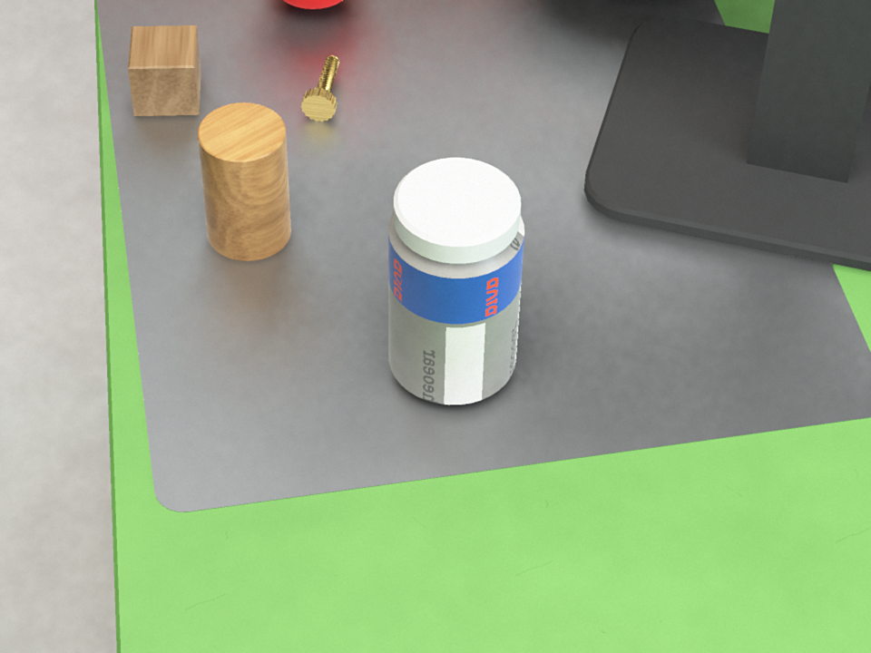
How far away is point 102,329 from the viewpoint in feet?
7.27

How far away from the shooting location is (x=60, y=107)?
246.2cm

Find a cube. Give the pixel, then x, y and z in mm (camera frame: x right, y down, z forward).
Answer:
(164, 71), at (-148, -140, 1103)

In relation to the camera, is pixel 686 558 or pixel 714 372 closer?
pixel 686 558

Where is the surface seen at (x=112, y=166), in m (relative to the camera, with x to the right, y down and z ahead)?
(-0.176, -0.087, 1.100)

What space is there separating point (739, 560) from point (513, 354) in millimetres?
149

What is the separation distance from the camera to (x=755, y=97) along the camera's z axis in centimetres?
113.1

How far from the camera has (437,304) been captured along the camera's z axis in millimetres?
930

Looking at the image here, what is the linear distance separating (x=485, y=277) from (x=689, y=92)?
268 millimetres

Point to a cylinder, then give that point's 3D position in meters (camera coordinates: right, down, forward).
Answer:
[245,180], at (-0.095, -0.073, 1.010)

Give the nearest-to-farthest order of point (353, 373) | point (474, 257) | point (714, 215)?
point (474, 257)
point (353, 373)
point (714, 215)

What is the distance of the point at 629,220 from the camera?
1072 mm

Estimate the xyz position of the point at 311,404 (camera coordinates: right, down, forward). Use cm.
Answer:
(-6.1, 3.8, 98.7)

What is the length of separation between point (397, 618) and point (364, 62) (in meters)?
0.38

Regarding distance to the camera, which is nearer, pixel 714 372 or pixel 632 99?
pixel 714 372

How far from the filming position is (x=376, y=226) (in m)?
1.07

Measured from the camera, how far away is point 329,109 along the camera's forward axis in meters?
1.12

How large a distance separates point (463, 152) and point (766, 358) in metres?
0.21

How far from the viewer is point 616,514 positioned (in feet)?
3.10
